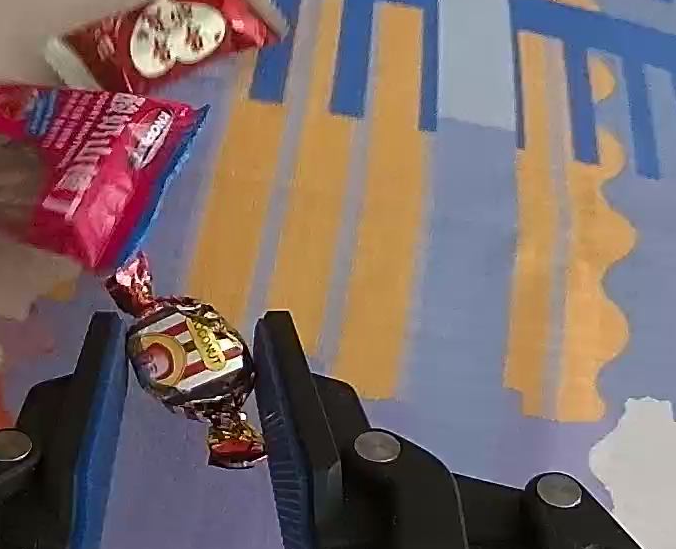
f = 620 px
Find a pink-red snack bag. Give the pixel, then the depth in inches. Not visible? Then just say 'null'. x=47, y=181, 4.6 inches
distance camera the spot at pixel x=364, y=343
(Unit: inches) Close to 6.0 inches.
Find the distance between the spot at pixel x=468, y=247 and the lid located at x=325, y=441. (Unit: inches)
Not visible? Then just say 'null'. null
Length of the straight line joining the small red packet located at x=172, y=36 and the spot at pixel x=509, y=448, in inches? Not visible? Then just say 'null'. I'd say 5.5 inches.
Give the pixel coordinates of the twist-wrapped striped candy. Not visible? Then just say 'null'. x=192, y=361
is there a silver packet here nope
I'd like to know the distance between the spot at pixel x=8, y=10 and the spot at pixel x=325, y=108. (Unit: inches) ~4.3 inches
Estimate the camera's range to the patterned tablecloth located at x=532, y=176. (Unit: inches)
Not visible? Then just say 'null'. Roughly 6.8 inches from the viewpoint.
